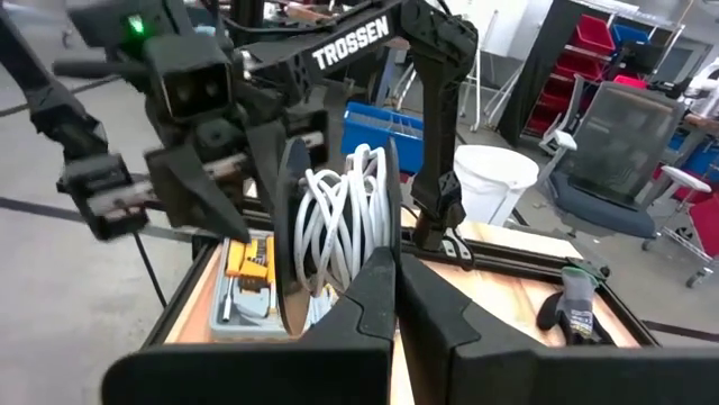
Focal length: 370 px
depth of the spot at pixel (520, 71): 4.33 m
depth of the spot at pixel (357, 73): 3.18 m
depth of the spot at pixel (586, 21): 3.91 m
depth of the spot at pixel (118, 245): 1.53 m
